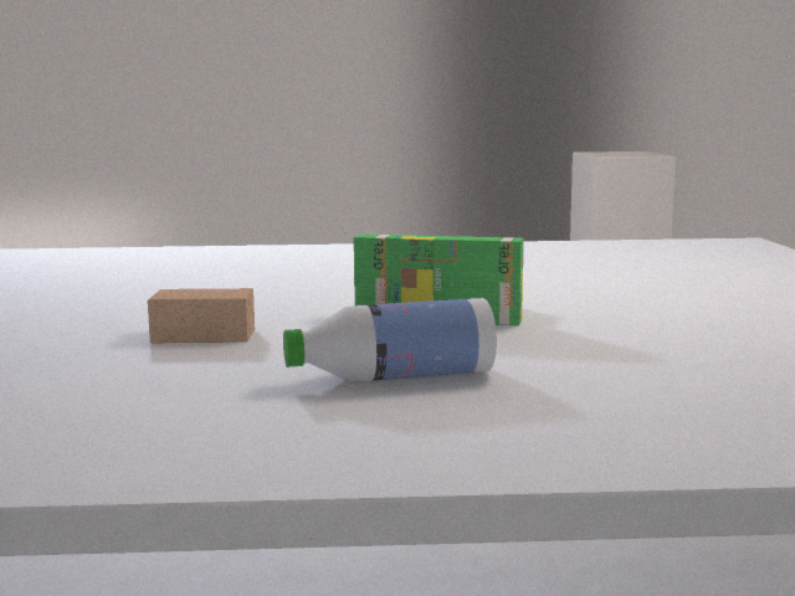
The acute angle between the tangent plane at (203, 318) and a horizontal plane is 90°.
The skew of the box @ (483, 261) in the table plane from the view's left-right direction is 14°.
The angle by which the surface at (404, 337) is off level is 71°.
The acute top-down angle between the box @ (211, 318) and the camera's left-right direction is 1°.
